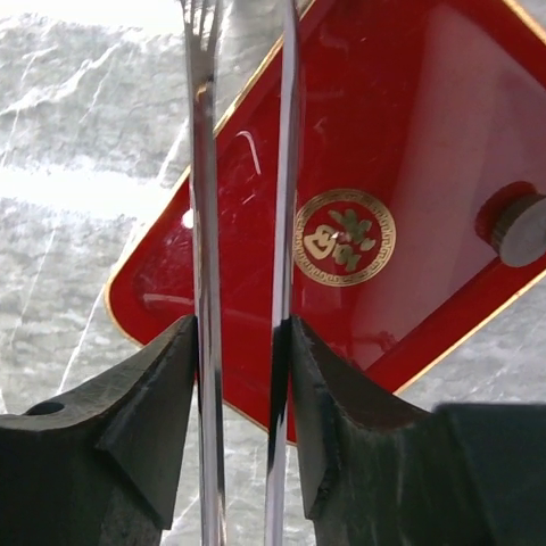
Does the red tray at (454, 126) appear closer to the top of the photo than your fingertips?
Yes.
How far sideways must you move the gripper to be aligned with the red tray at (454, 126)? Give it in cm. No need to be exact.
Maybe 10 centimeters to the right.
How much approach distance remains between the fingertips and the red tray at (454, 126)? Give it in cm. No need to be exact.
Roughly 11 centimeters ahead of the tips.
